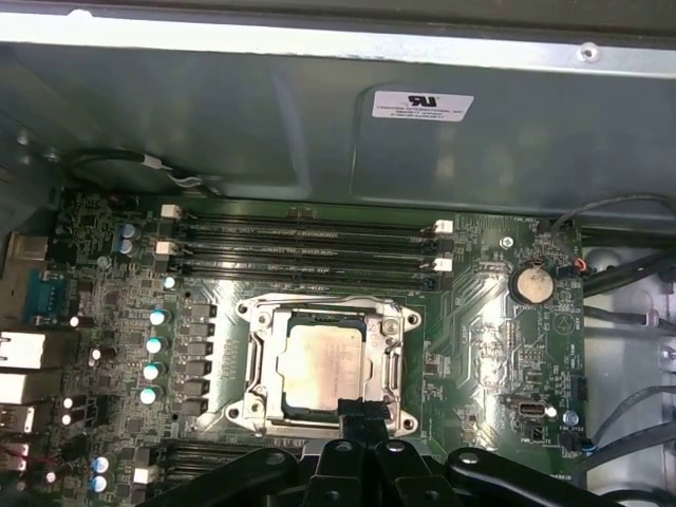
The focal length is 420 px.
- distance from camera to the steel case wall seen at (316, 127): 0.154 m
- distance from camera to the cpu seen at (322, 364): 0.223 m
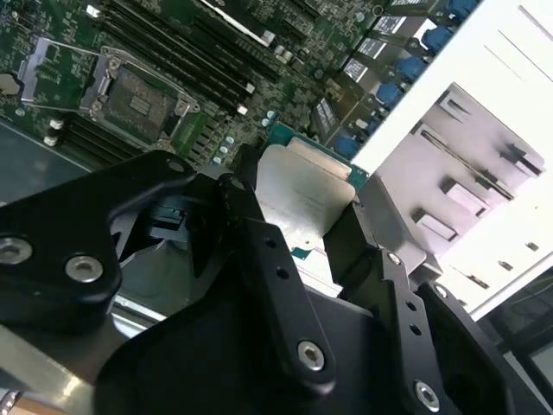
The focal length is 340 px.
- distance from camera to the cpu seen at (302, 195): 0.143 m
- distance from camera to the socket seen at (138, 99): 0.335 m
